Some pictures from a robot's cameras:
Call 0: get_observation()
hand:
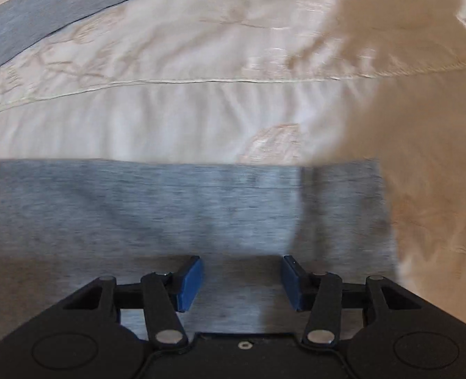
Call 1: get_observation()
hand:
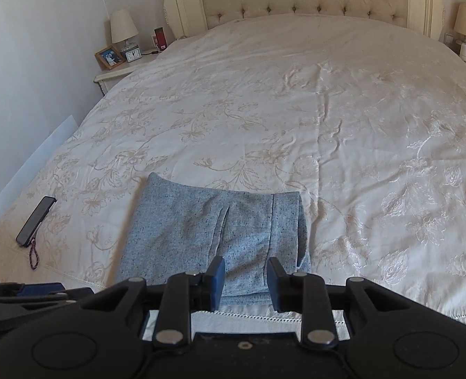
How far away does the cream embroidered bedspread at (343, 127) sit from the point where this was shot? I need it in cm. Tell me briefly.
It's 56.7 centimeters away.
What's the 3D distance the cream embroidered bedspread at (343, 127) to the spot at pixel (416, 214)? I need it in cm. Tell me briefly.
It's about 28.0 centimeters.
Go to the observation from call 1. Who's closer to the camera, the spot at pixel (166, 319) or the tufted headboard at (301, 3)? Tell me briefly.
Going with the spot at pixel (166, 319).
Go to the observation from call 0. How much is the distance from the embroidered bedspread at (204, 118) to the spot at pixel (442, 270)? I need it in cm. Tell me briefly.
Roughly 16.7 centimeters.
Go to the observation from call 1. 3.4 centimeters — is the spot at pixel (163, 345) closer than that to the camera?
no
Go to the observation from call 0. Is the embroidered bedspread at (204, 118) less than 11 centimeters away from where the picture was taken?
no
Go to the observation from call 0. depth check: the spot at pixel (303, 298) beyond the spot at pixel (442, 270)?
no
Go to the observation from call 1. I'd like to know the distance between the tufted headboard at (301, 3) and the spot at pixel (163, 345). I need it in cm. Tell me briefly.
They're about 180.9 centimeters apart.
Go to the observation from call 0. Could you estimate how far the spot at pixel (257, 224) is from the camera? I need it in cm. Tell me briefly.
Estimated at 13.0 centimeters.
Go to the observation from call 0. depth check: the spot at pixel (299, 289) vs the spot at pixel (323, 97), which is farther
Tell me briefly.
The spot at pixel (323, 97) lies farther out.
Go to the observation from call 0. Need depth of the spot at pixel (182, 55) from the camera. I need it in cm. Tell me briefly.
About 15.9 centimeters.
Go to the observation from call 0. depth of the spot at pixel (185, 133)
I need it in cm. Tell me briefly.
Roughly 14.3 centimeters.
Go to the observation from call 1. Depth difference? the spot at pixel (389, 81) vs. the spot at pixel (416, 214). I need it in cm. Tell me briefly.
by 35.2 centimeters
